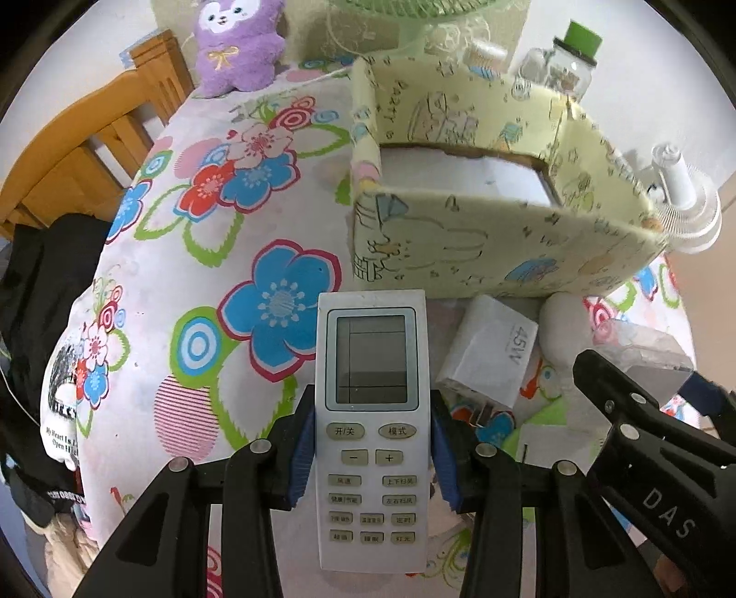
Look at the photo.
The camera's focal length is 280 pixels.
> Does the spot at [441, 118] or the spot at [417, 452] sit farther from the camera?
the spot at [441, 118]
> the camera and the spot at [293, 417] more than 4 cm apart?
yes
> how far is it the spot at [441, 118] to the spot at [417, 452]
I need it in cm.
~22.6 cm
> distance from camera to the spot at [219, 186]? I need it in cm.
~20.7 cm
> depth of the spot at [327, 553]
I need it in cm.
~8.7 cm
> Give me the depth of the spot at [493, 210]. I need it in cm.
~9.0 cm
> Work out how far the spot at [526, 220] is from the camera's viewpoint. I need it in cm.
~9.3 cm
